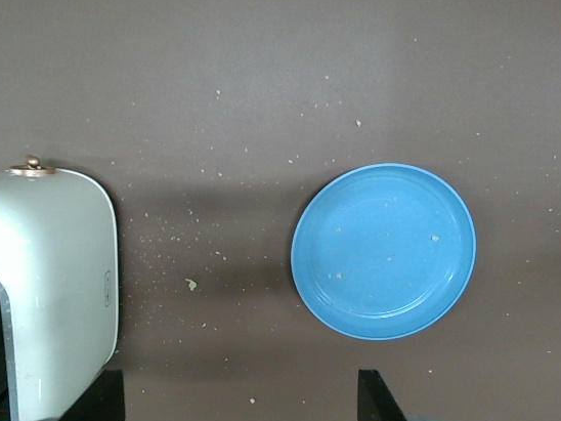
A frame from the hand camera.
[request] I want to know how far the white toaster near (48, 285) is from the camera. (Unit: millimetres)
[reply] 287 millimetres
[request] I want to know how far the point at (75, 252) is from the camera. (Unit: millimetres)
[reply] 326 millimetres
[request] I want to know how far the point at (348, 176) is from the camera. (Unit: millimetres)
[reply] 417 millimetres
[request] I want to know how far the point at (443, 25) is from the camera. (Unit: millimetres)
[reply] 410 millimetres
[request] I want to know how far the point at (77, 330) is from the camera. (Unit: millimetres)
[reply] 332 millimetres
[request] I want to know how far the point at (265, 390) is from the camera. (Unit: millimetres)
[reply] 478 millimetres
